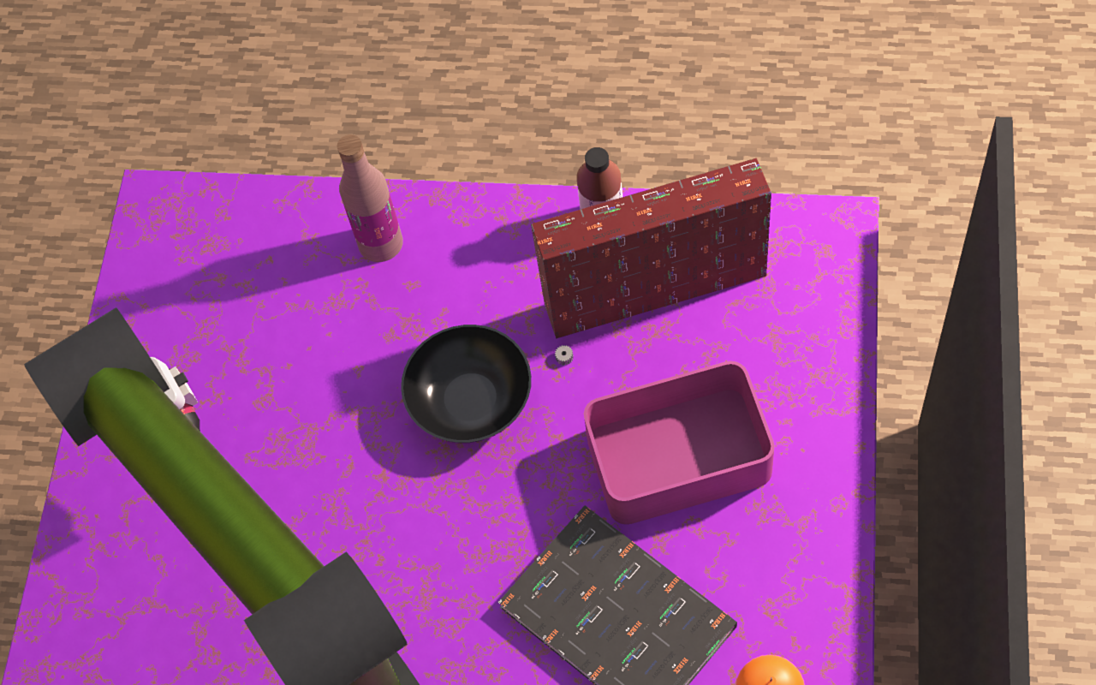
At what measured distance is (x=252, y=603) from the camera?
158.6 centimetres

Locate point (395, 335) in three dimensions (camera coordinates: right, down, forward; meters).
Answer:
(-0.196, -0.009, 2.271)

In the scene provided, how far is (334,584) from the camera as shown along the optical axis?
1544mm

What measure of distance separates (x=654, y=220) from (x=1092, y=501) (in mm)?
1143

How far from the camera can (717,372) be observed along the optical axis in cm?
214.5

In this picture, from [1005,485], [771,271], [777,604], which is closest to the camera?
[1005,485]

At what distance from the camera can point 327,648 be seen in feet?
5.003

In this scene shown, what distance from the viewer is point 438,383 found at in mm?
2228

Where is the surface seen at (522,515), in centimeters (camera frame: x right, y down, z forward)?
(-3.1, 20.9, 214.3)

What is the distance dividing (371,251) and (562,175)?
0.970 metres

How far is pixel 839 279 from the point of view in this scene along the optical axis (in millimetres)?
2257

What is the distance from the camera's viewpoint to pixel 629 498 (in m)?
2.061

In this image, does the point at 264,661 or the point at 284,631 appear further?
the point at 264,661

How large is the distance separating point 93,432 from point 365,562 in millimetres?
452

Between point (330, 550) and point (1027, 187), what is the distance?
157.7cm

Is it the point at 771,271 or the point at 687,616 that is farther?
the point at 771,271

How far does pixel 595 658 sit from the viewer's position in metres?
2.034

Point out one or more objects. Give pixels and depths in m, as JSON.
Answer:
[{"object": "bottle", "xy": [367, 204], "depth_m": 2.200}, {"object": "bowl", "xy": [466, 384], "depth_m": 2.226}]
